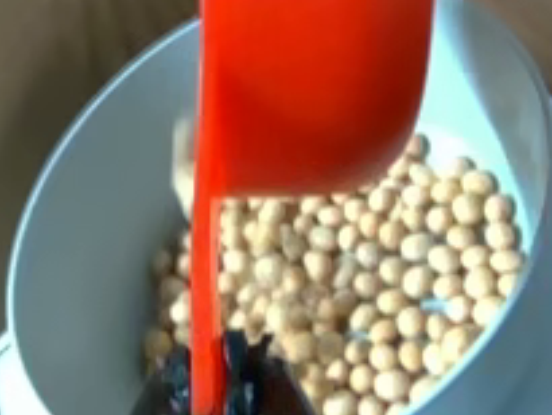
What is the distance between the camera and the point at (x=499, y=30), in centimetres? Format: JSON -> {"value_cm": 17.1}
The point at (x=337, y=297) is how far from the camera, in centimetres? Format: JSON -> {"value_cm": 19.6}
Give me the direct distance from the point at (x=138, y=154) to the point at (x=76, y=222). (in centimetres) Format: JSON -> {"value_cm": 2.4}
Which is the more faraway one, the point at (x=76, y=222) or the point at (x=545, y=203)? Format: JSON -> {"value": "point at (x=76, y=222)"}
depth from camera for the point at (x=494, y=95)
(in centimetres) Format: JSON -> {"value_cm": 18.3}
Straight-line distance, the point at (x=499, y=30) to the point at (x=337, y=297), in centimetres? Format: JSON -> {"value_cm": 6.6}
I need the actual distance from the point at (x=545, y=203) to the point at (x=494, y=95), not the on-screen one. (in centimetres) Format: JSON -> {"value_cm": 4.0}
